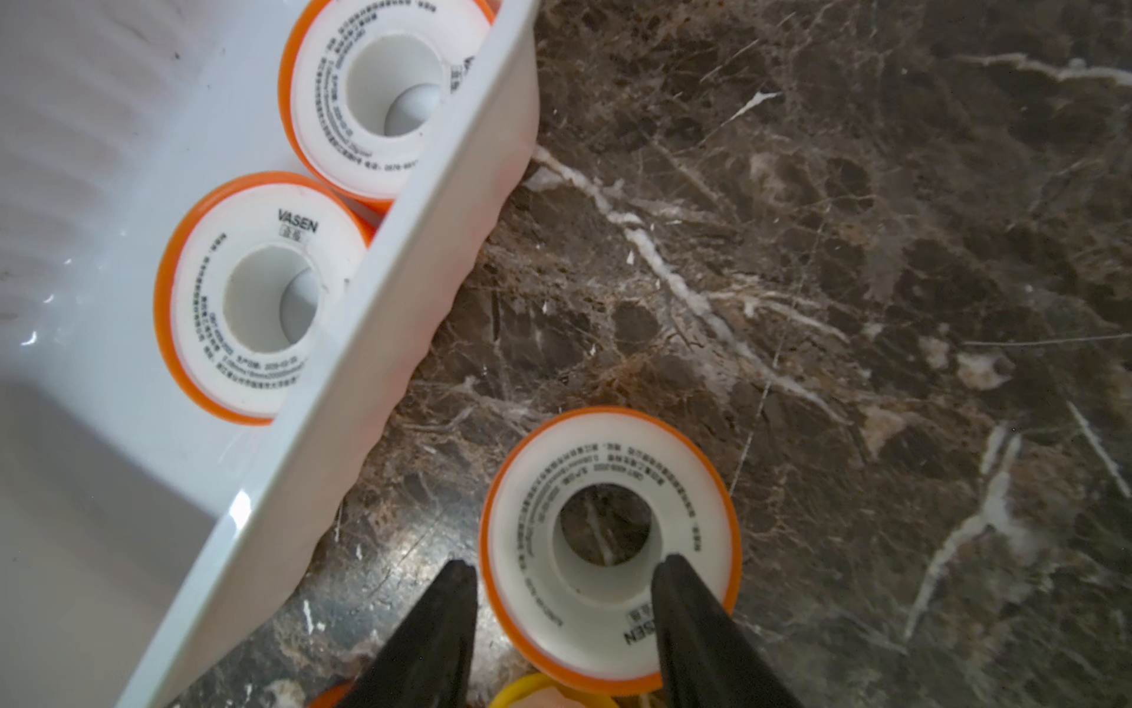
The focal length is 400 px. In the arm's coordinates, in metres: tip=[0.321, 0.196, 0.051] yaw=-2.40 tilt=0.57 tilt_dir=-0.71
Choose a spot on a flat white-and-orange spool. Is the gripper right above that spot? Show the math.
Flat white-and-orange spool: pixel (613, 472)
Going straight down, the gripper lands at: (575, 523)
Error right in the picture ≈ 0.012 m
Error up in the picture ≈ 0.020 m
Picture right, in the arm's axes = (cos(yaw), sin(yaw)) = (cos(-2.40), sin(-2.40)) = (-0.737, -0.675)
Picture up, in the arm's axes = (-sin(yaw), cos(yaw)) = (0.675, -0.737)
Move = error right × picture right + error up × picture up = 0.012 × (-0.737, -0.675) + 0.020 × (0.675, -0.737) = (0.005, -0.023) m
Target = tip + move = (0.321, 0.196) + (0.005, -0.023) = (0.326, 0.173) m
Distance to move = √(0.005² + (-0.023)²) = 0.024 m
Lined up (within 0.02 m)? 0.024 ≥ 0.02, so no
